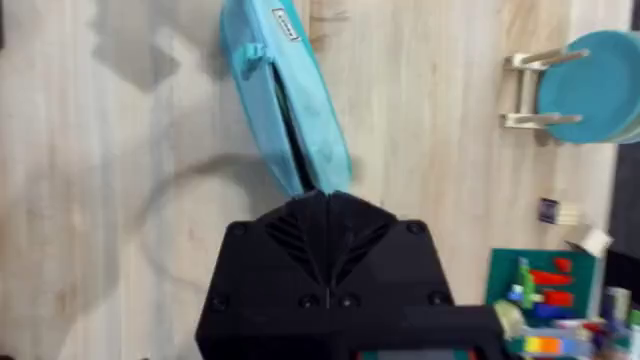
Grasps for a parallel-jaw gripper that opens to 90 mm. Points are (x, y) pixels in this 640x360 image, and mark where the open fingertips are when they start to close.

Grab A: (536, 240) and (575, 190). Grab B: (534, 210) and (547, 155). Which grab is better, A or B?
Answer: A

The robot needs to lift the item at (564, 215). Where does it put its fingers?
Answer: [[548, 230], [559, 192]]

